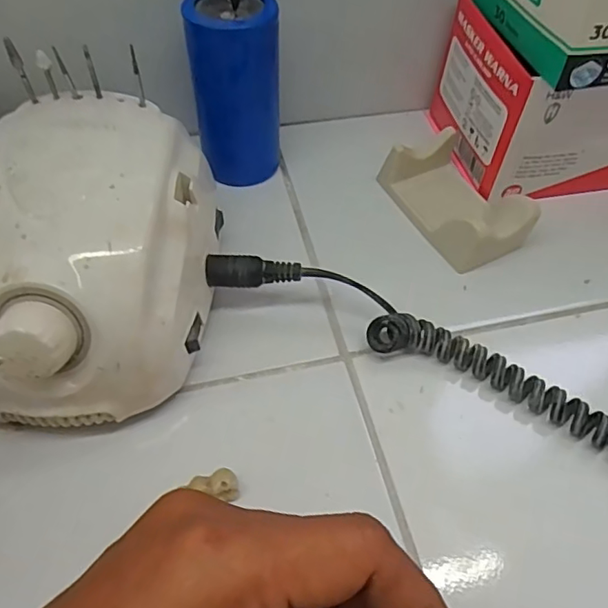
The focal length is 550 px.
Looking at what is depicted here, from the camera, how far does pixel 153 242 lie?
0.748 feet

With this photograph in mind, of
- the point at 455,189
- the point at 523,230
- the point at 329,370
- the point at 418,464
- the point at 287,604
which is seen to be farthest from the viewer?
the point at 455,189

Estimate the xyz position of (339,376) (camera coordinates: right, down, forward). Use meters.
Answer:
(0.017, 0.035, 0.269)

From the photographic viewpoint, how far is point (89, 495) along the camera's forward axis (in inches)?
9.40

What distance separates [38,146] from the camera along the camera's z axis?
0.769ft

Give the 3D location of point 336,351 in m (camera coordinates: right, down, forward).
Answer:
(0.017, 0.024, 0.278)

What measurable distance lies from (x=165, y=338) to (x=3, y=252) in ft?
0.230

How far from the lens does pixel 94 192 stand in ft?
0.731

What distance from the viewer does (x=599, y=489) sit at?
241 millimetres

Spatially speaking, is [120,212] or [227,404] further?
[227,404]

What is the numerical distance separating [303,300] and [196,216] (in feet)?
0.250

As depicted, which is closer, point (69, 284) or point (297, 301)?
point (69, 284)

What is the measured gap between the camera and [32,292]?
8.20 inches

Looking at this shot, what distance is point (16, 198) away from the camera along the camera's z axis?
223 mm

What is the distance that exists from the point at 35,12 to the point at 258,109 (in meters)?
0.160

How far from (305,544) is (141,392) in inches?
4.46

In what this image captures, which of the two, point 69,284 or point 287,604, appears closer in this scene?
point 287,604

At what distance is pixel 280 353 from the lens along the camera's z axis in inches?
10.85

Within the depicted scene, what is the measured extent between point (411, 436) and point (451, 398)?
29 millimetres

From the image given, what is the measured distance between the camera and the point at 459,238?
0.978 ft

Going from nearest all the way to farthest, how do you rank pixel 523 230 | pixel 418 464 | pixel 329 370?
pixel 418 464 < pixel 329 370 < pixel 523 230

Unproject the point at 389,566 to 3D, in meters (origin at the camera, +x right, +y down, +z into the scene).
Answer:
(0.025, 0.076, 0.160)

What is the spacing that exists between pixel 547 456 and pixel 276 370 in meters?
0.131
